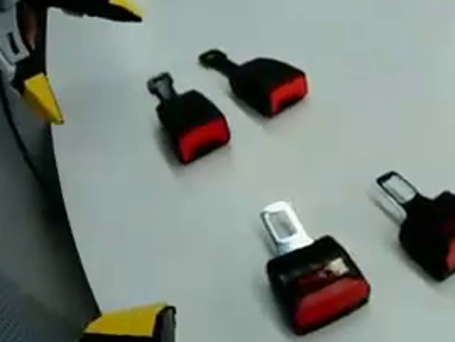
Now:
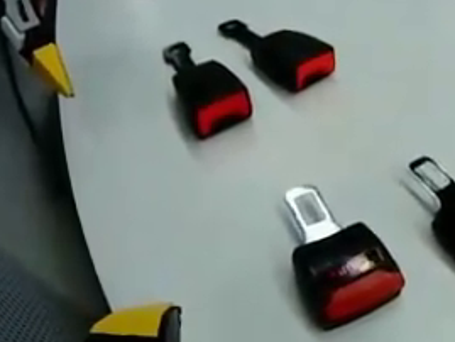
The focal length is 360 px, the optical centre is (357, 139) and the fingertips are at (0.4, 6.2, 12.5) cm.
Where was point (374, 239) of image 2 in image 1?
[341, 251]
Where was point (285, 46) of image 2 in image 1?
[260, 73]
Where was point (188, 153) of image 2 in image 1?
[172, 177]
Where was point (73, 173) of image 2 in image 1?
[67, 198]
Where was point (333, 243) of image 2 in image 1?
[303, 255]
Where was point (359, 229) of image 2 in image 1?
[327, 242]
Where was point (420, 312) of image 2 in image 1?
[389, 317]
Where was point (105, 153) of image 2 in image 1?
[96, 179]
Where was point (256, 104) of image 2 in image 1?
[233, 129]
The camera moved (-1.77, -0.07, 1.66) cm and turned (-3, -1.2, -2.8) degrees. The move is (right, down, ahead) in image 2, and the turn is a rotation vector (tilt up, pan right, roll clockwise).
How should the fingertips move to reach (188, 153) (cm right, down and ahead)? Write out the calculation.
In image 1: (172, 177)
Lens distortion: too large to triangulate
Depth by eye ~ 25.7 cm
Right of the camera ~ -13.1 cm
Down from the camera ~ 1.1 cm
From the fingertips = (right, down, depth) - fingertips = (-13.1, 1.1, 25.7) - (0.4, 6.2, 12.5) = (-13.5, -5.1, 13.2) cm
Between the fingers? no
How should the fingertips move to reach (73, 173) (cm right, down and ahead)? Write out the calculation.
In image 1: (67, 198)
Lens distortion: too large to triangulate
Depth by eye ~ 22.7 cm
Right of the camera ~ -23.3 cm
Down from the camera ~ 2.8 cm
From the fingertips = (right, down, depth) - fingertips = (-23.3, 2.8, 22.7) - (0.4, 6.2, 12.5) = (-23.7, -3.4, 10.2) cm
Between the fingers? no
